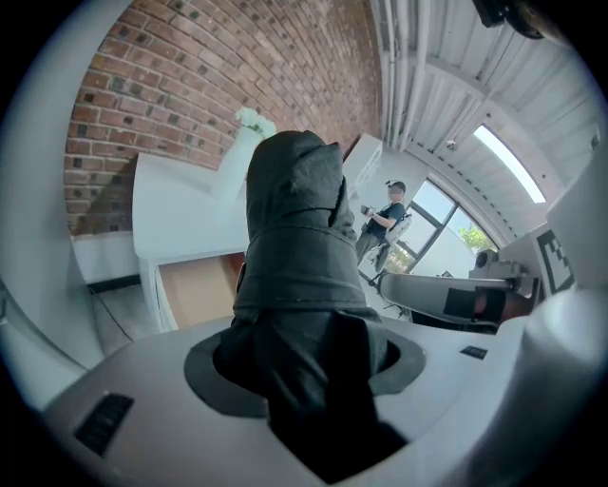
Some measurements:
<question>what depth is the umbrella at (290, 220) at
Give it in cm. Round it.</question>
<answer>Somewhere near 10 cm.</answer>
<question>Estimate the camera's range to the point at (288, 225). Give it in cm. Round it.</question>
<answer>10 cm from the camera.</answer>
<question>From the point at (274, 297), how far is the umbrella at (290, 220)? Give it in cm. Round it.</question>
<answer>Just about 5 cm.</answer>
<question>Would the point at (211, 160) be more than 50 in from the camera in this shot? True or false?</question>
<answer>False</answer>
